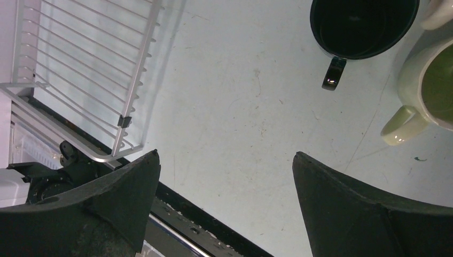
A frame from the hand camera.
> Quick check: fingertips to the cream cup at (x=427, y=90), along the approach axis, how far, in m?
Around 0.121 m.
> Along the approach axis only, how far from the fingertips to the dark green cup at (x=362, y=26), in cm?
Around 19.1 cm.
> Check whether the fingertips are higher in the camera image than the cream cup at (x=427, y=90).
No.
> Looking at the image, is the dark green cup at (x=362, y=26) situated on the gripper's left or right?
Right.
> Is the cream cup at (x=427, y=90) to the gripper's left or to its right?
Right.
